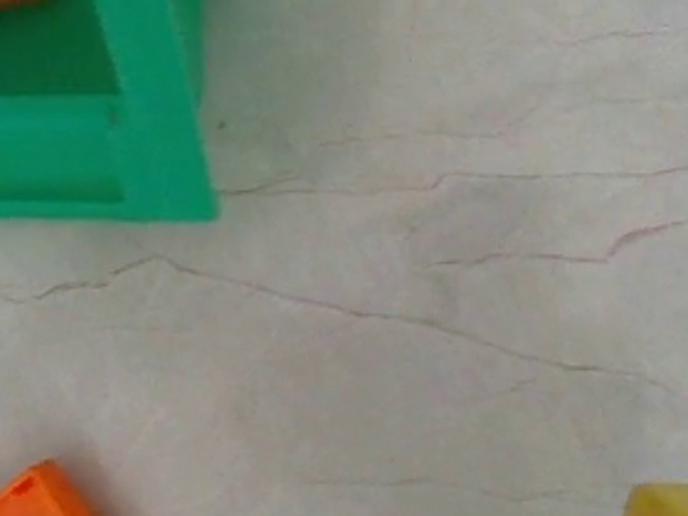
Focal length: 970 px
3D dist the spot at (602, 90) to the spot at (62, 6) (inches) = 4.4
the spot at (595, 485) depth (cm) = 19.3
